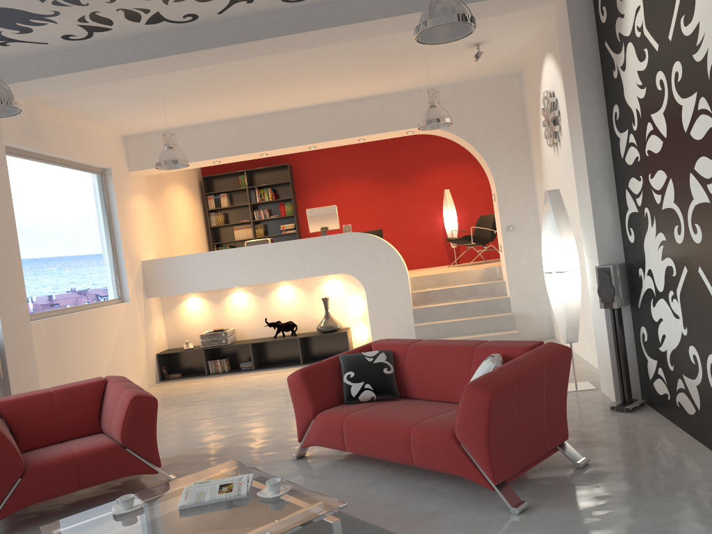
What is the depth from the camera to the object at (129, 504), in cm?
320.0
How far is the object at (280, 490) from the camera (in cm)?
315.0
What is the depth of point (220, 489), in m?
3.237
